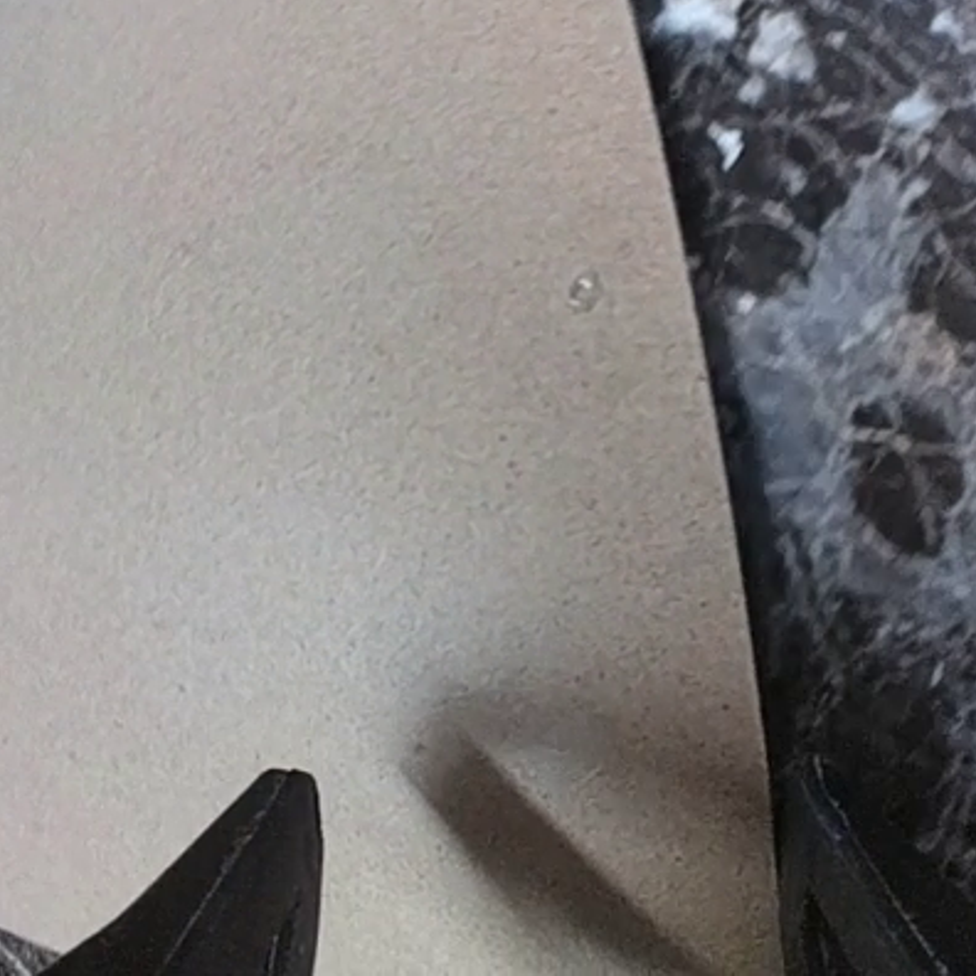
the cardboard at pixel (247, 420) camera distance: 13 cm.
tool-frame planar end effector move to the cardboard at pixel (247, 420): 5 cm left / 3 cm up.
